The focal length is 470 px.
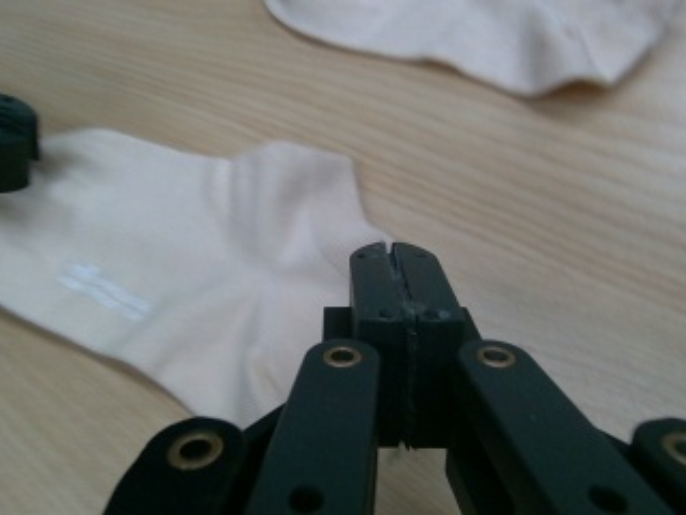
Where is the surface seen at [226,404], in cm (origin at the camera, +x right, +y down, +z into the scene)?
(-3.2, 4.1, 12.9)

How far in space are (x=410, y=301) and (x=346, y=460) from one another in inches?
1.41

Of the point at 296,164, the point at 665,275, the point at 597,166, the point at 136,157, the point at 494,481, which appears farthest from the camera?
the point at 136,157

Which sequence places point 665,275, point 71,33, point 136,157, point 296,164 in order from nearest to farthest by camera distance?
1. point 665,275
2. point 296,164
3. point 136,157
4. point 71,33

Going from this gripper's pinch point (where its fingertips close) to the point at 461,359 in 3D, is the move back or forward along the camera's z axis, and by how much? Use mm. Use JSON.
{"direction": "back", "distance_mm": 41}

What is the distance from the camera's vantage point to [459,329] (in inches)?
2.95

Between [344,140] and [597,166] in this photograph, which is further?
[344,140]

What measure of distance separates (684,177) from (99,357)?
0.187 meters

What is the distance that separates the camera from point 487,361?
70mm

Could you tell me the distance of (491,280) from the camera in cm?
13.2

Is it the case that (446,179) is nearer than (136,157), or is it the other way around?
(446,179)

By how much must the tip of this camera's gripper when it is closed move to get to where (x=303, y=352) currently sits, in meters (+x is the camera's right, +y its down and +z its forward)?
(-0.022, 0.021, 0.020)

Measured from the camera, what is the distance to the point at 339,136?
176 mm

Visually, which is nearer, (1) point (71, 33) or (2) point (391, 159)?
(2) point (391, 159)

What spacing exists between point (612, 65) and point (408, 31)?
3.25 inches

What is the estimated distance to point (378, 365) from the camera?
68 mm

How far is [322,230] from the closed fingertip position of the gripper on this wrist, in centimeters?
4.7

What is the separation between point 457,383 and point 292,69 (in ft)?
0.563

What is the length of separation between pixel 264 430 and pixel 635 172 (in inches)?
5.35

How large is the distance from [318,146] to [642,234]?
0.110 metres

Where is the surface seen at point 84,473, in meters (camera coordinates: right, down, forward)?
(-0.070, 0.059, 0.128)

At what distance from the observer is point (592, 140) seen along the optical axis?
150 mm

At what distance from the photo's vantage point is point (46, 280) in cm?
16.8

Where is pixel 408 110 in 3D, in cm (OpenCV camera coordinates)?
(2.5, -5.5, 17.5)

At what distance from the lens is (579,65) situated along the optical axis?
0.169 metres

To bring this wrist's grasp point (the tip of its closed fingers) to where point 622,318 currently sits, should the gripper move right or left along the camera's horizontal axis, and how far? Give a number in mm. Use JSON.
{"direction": "right", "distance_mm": 61}

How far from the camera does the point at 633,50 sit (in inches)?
6.61
